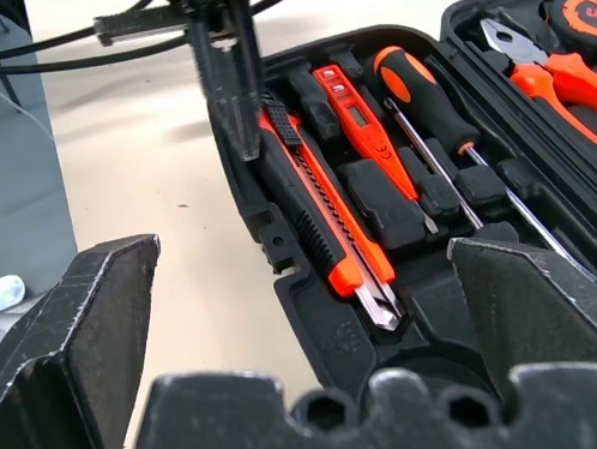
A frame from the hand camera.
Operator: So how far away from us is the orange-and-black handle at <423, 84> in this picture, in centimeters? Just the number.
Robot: 26.4
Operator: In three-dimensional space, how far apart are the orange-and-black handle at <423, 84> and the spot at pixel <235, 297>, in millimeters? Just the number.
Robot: 152
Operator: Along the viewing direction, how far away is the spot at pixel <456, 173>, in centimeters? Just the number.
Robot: 23.6
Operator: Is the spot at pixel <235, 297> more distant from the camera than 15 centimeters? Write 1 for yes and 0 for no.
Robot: 1
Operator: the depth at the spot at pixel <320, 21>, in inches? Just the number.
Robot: 13.6
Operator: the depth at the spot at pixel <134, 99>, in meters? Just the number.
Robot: 0.306
